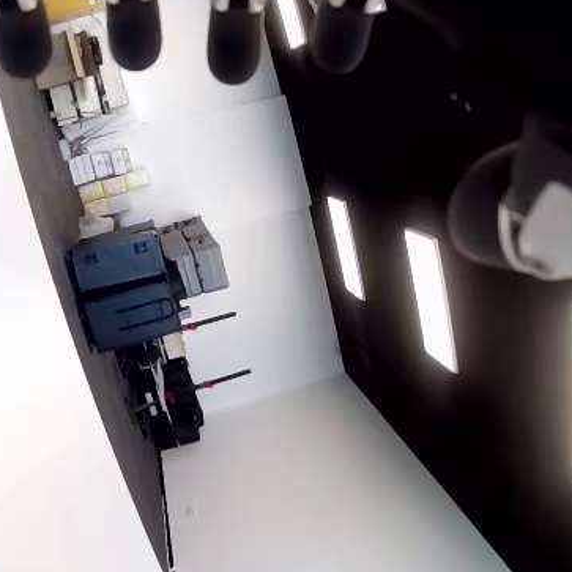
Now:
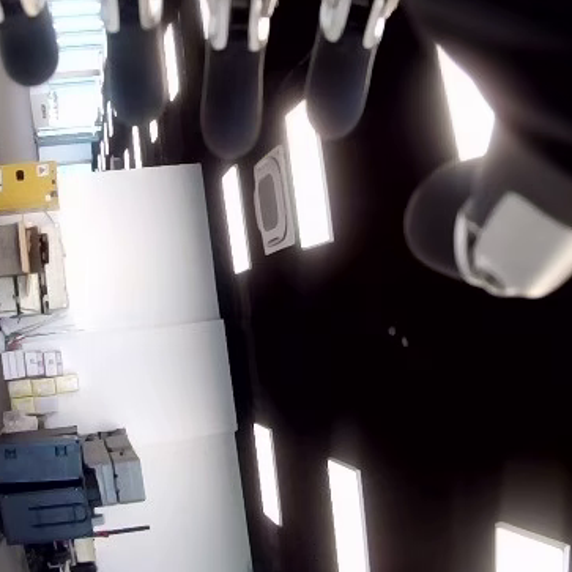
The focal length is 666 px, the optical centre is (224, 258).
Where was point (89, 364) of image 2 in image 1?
[157, 157]
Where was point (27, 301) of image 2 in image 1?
[87, 105]
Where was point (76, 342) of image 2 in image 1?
[141, 136]
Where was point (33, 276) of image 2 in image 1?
[89, 79]
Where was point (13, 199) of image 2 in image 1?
[58, 8]
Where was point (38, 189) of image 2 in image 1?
out of view
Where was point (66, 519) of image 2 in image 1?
[154, 316]
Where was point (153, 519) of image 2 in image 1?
[238, 304]
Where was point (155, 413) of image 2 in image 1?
[228, 197]
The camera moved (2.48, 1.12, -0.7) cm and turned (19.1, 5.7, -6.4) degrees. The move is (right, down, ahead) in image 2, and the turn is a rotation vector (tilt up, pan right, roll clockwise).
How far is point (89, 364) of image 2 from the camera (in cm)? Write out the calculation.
Match in image 1: (157, 157)
Lens distortion: small
Corrected for the turn = (157, 157) rotated by (-19.1, -5.7, 6.4) degrees = (88, 370)
Parallax in y = 370 − 364 = 6 px, too small to triangulate
Depth ≈ 780.1 cm
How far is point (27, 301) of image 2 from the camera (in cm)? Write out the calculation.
Match in image 1: (87, 105)
Lens distortion: too large to triangulate
Depth ≈ 684.8 cm
